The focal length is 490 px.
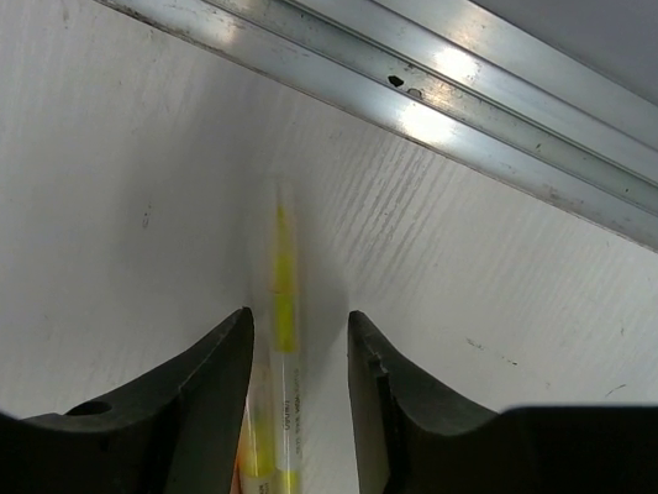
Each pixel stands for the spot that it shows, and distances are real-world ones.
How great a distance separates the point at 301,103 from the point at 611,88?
11.0 cm

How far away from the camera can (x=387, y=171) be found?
142mm

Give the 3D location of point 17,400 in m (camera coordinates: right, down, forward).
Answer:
(-0.100, 0.049, 0.150)

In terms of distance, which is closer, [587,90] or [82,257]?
[82,257]

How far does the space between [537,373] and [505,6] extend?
0.12 metres

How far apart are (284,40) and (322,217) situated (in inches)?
1.98

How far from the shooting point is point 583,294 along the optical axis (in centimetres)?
16.7

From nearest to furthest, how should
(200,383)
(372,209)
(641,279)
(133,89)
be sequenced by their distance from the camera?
(200,383) → (133,89) → (372,209) → (641,279)

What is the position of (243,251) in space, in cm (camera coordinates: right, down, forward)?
(-2.5, 0.1, 14.4)

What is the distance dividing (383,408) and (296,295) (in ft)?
0.24

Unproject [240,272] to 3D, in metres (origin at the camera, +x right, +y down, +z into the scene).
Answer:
(-0.027, 0.008, 0.146)

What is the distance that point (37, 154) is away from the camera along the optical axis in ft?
0.42

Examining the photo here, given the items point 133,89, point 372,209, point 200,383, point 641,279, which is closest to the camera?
point 200,383

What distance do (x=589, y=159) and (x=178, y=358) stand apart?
15.2cm

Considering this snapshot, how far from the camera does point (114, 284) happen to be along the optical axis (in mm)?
141

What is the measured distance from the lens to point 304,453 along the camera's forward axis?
0.17 metres

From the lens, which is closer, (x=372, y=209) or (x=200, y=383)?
(x=200, y=383)

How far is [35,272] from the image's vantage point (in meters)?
0.14

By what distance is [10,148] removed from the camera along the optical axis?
0.12 meters

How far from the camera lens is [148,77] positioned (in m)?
0.12

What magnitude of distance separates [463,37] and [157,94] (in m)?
0.09

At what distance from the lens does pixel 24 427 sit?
0.04 meters

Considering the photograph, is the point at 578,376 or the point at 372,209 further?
the point at 578,376
